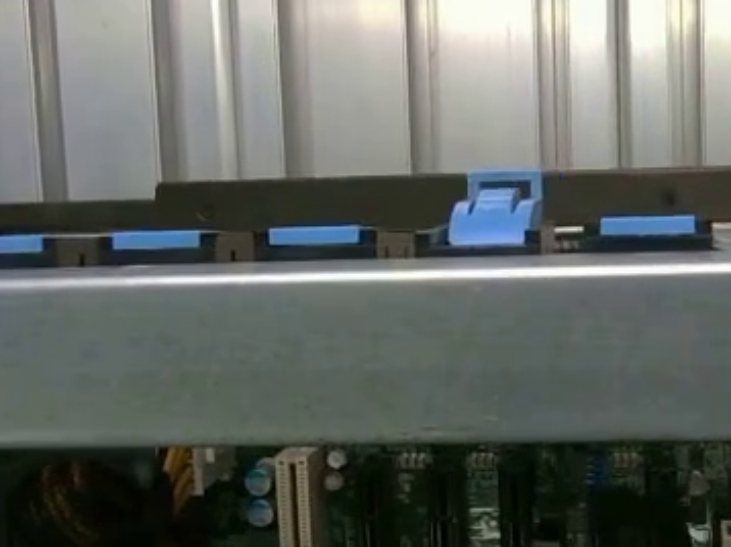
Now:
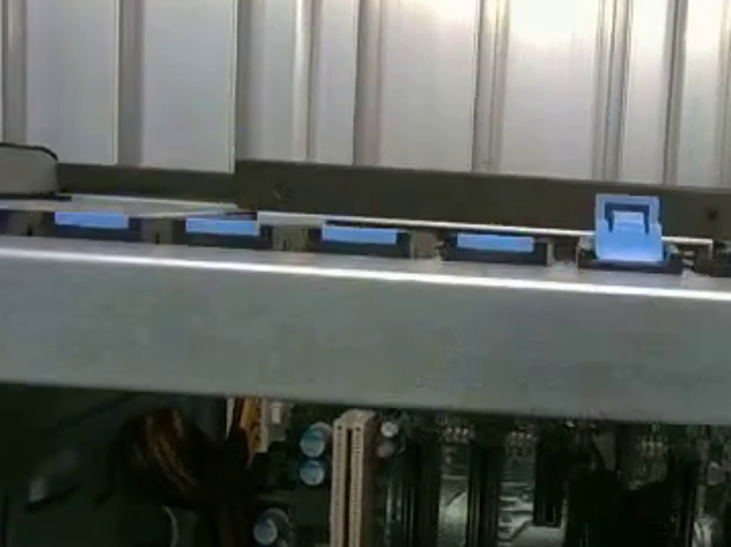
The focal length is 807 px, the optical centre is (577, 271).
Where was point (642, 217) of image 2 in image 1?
[513, 194]
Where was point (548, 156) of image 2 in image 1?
[490, 150]
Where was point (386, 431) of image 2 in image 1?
[333, 462]
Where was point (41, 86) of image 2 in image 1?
out of view
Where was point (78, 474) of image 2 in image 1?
out of view
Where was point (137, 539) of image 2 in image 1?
out of view
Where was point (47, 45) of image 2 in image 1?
out of view
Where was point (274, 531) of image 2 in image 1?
out of view
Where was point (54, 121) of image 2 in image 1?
out of view
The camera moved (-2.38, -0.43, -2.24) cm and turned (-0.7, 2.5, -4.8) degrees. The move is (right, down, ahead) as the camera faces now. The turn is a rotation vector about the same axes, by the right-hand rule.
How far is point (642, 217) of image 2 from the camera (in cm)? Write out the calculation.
Match in image 1: (513, 194)
Lens distortion: small
Without the rotation = (513, 194) rotated by (0.7, -2.5, 4.8) degrees = (484, 177)
Disparity in x = 484 − 642 = -158 px
Pixels from centre = 484 − 577 = -93 px
Depth = (focal length × move right − pixels from centre × move ahead) / disparity = (807 × (-2.38) − (-93) × (-2.24)) / (-158) = (-1920.66 − 208.32) / (-158) = -2128.98 / (-158) = 13.5 cm
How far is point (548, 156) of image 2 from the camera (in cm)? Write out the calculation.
Match in image 1: (490, 150)
Lens distortion: small
Without the rotation = (490, 150) rotated by (0.7, -2.5, 4.8) degrees = (465, 131)
Disparity in x = 465 − 548 = -83 px
Pixels from centre = 465 − 577 = -112 px
Depth = (focal length × move right − pixels from centre × move ahead) / disparity = (807 × (-2.38) − (-112) × (-2.24)) / (-83) = (-1920.66 − 250.88) / (-83) = -2171.54 / (-83) = 26.2 cm
